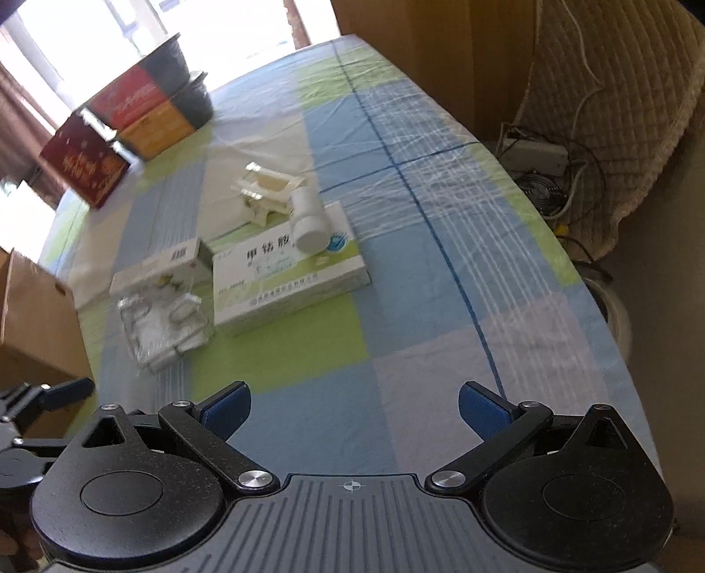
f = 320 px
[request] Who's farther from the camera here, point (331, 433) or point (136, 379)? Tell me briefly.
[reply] The farther one is point (136, 379).
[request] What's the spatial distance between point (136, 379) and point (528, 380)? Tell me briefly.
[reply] Estimated: 335 millimetres.
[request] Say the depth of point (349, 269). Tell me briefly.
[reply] Roughly 230 millimetres.
